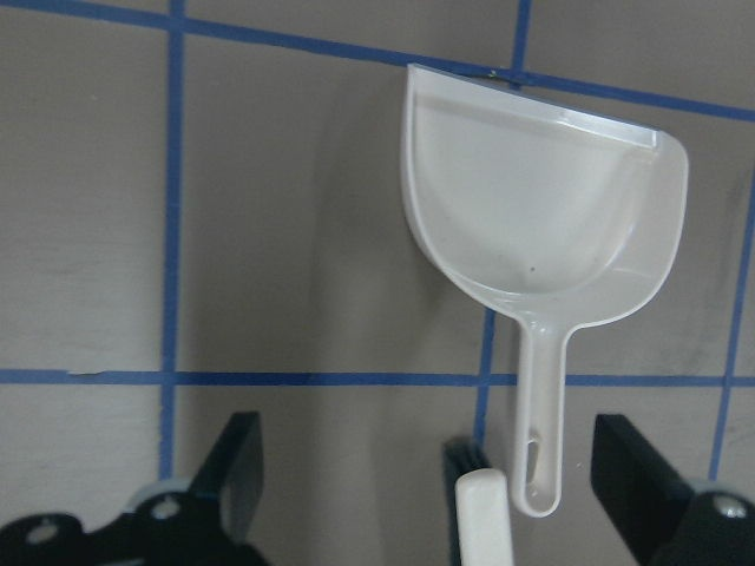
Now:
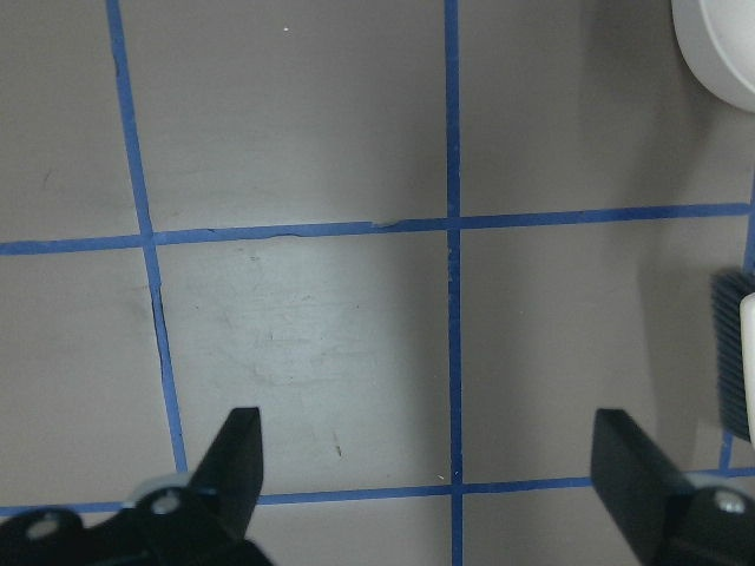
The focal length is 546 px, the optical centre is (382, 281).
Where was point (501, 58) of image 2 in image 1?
[232, 211]
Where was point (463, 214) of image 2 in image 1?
[178, 368]
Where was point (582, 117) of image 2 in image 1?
[315, 278]
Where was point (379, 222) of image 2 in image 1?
[76, 372]
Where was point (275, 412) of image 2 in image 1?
out of view
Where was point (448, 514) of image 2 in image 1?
out of view
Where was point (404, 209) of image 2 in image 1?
[108, 359]
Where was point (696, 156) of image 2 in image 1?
[428, 326]
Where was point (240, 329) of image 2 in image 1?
out of view
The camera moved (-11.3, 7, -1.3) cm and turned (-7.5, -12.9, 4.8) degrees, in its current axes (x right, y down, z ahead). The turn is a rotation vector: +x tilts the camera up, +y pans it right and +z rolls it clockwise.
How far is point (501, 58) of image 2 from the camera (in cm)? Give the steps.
Match in image 1: (232, 211)
Lens distortion: small
Corrected for the turn = (232, 211) rotated by (7.5, 12.9, -4.8) degrees = (348, 148)
Parallax in x = 348 − 501 = -153 px
Pixels from centre = 348 − 382 = -34 px
Depth = (focal length × move right − pixels from centre × move ahead) / parallax = (546 × (-11.3) − (-34) × (-1.3)) / (-153) = (-6169.8 − 44.2) / (-153) = -6214 / (-153) = 40.6 cm
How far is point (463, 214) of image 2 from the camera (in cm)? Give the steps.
Match in image 1: (178, 368)
Lens distortion: small
Corrected for the turn = (178, 368) rotated by (7.5, 12.9, -4.8) degrees = (315, 304)
Parallax in x = 315 − 463 = -148 px
Pixels from centre = 315 − 382 = -67 px
Depth = (focal length × move right − pixels from centre × move ahead) / parallax = (546 × (-11.3) − (-67) × (-1.3)) / (-148) = (-6169.8 − 87.1) / (-148) = -6256.9 / (-148) = 42.3 cm
